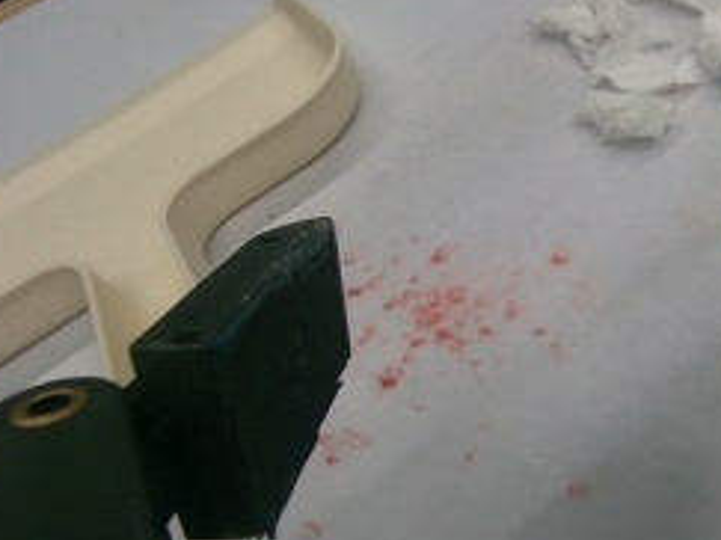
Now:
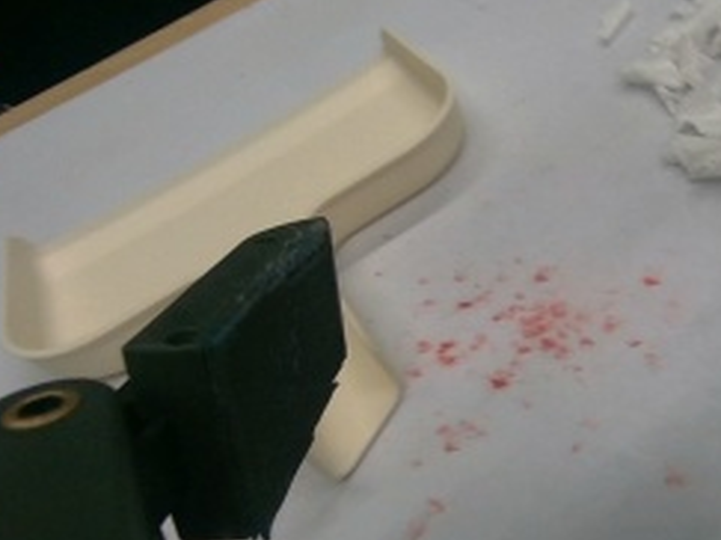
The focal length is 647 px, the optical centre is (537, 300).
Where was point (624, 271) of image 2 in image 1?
[530, 248]
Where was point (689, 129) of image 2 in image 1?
[605, 83]
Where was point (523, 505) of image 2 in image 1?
[410, 526]
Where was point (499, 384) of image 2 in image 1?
[388, 383]
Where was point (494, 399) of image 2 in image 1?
[381, 400]
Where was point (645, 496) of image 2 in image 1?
[545, 511]
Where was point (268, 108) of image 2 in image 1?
[146, 70]
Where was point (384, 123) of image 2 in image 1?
[272, 84]
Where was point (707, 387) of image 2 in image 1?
[617, 380]
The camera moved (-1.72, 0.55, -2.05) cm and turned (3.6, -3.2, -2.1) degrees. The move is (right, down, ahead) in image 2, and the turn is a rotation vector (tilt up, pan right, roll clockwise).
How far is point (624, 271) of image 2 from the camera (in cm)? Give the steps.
Match in image 1: (530, 248)
Lens distortion: small
Without the rotation = (530, 248) rotated by (-3.6, 3.2, 2.1) degrees = (567, 289)
Disparity in x = 567 − 624 = -57 px
Pixels from centre = 567 − 537 = 30 px
Depth = (focal length × move right − pixels from centre × move ahead) ÷ disparity = (647 × (-1.72) − 30 × (-2.05)) ÷ (-57) = (-1112.84 − (-61.5)) ÷ (-57) = -1051.34 ÷ (-57) = 18.4 cm
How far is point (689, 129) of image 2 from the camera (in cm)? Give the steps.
Match in image 1: (605, 83)
Lens distortion: small
Without the rotation = (605, 83) rotated by (-3.6, 3.2, 2.1) degrees = (647, 129)
Disparity in x = 647 − 689 = -42 px
Pixels from centre = 647 − 537 = 110 px
Depth = (focal length × move right − pixels from centre × move ahead) ÷ disparity = (647 × (-1.72) − 110 × (-2.05)) ÷ (-42) = (-1112.84 − (-225.5)) ÷ (-42) = -887.34 ÷ (-42) = 21.1 cm
